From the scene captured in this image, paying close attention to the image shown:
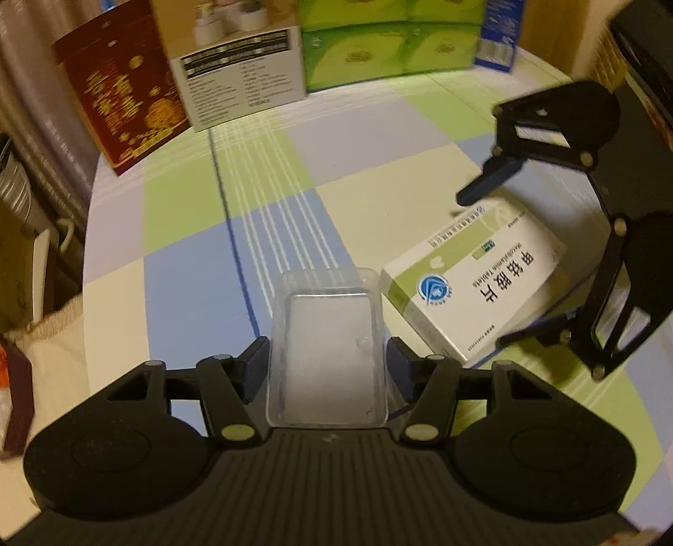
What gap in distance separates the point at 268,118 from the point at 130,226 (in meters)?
0.164

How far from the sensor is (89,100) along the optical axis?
17.7 centimetres

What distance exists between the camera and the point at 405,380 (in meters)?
0.107

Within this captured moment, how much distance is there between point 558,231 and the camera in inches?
7.72

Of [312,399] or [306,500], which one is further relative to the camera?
[312,399]

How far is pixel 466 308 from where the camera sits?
0.152 metres

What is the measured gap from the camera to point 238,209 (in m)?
0.220

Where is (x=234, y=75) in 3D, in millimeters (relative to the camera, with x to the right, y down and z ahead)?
(-88, -172, 235)

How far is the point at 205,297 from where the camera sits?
0.602 ft

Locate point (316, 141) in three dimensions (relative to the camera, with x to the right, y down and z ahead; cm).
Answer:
(-1.4, -10.9, 25.8)

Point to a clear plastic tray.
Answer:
(326, 348)

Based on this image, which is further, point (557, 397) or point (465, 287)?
point (465, 287)

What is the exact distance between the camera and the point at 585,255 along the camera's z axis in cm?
18.3

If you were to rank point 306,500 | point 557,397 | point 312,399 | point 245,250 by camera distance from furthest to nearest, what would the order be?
point 245,250
point 312,399
point 557,397
point 306,500

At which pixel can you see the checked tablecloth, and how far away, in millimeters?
(189, 273), 193 millimeters

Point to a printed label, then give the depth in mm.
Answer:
[244,84], 247 mm

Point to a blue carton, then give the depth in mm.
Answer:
[500,38], 299 mm

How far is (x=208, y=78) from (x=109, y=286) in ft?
0.635

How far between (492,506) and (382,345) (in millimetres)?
117

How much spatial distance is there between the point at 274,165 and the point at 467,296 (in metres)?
0.178

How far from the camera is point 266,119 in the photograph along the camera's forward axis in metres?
0.278
